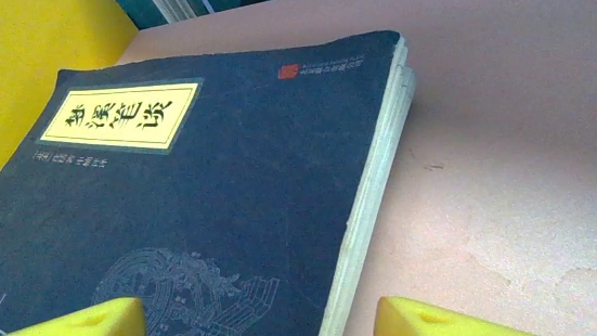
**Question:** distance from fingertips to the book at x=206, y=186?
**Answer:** 0.053 m

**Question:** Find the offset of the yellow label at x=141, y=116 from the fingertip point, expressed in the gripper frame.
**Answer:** Left: 0.048 m; up: 0.012 m; forward: 0.096 m

